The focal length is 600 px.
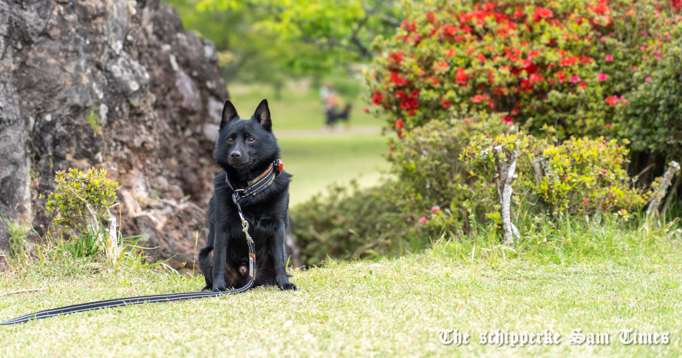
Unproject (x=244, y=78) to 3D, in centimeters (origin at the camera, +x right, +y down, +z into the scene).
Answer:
(-446, -464, 2784)

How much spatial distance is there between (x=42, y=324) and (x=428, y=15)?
20.5ft

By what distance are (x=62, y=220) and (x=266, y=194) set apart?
210cm

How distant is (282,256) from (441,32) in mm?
4538

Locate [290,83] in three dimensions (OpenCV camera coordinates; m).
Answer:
(-3.94, -7.42, 46.66)

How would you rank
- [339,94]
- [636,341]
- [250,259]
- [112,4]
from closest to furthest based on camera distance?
[636,341], [250,259], [112,4], [339,94]

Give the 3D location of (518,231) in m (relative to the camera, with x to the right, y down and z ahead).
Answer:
(1.68, 0.50, 5.68)

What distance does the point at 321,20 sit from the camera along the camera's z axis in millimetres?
14023

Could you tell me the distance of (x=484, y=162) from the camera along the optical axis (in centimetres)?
562

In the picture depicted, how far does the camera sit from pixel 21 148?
5.52 meters

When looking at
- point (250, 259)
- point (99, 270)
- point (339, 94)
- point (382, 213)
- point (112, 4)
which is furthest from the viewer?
point (339, 94)

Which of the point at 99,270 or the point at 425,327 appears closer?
the point at 425,327

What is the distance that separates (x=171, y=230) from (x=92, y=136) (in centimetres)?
130

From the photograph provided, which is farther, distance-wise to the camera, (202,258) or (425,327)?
(202,258)

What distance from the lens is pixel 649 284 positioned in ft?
14.9

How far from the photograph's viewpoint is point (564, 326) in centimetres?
339

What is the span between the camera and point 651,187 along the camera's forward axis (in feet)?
22.5

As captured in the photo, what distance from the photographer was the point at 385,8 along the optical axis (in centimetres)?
1448

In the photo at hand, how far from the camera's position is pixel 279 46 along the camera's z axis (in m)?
19.9

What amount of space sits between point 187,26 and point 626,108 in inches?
727

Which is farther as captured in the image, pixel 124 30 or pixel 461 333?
pixel 124 30

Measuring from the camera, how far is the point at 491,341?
3.16 meters

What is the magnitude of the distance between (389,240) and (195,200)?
8.77 feet
